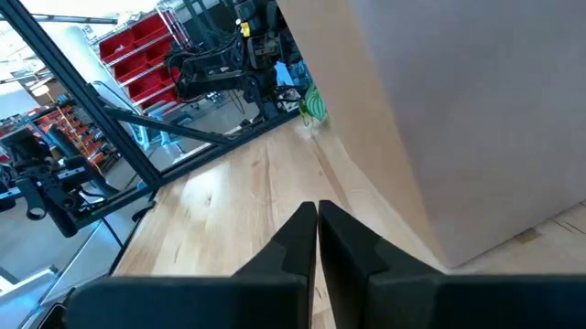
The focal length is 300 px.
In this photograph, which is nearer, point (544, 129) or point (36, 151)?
point (544, 129)

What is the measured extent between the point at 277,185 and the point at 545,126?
365 millimetres

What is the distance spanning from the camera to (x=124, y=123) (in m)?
0.748

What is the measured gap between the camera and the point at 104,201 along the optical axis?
82.4 cm

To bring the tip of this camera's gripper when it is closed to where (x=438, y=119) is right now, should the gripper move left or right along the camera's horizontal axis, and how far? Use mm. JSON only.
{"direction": "right", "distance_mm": 77}

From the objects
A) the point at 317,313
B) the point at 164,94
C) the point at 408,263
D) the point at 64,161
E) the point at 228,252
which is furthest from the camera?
the point at 164,94

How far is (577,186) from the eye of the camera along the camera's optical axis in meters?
0.220

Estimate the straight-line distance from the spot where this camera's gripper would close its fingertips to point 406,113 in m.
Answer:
0.096

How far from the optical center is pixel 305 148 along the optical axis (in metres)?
0.562

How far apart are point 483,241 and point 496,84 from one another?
0.127 metres

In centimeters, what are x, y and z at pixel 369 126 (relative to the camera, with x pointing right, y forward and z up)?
(6.2, 23.4, 3.0)

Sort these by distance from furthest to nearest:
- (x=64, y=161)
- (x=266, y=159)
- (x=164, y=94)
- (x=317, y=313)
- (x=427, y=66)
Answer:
(x=164, y=94) > (x=64, y=161) > (x=266, y=159) > (x=317, y=313) > (x=427, y=66)

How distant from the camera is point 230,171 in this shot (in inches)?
25.40

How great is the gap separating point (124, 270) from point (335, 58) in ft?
1.609

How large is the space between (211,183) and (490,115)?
548 millimetres

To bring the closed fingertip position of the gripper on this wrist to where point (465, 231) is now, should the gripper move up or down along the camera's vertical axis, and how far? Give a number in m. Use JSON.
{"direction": "down", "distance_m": 0.032}

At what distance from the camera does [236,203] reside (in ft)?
1.673

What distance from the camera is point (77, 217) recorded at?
77.6 cm

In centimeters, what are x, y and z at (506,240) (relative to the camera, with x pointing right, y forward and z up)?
(17.7, 24.0, -6.2)

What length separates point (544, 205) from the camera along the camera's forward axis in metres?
0.224

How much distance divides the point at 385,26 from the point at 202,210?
0.477 meters

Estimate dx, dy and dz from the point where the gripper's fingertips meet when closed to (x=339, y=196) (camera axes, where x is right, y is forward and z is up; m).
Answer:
(0.053, 0.281, -0.022)

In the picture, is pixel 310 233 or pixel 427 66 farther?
pixel 427 66

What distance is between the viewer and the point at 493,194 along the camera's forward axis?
20.8cm

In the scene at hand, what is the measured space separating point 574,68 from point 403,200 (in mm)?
139

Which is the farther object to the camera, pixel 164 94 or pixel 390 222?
pixel 164 94

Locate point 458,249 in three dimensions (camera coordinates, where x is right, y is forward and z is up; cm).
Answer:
(13.1, 23.0, -6.6)
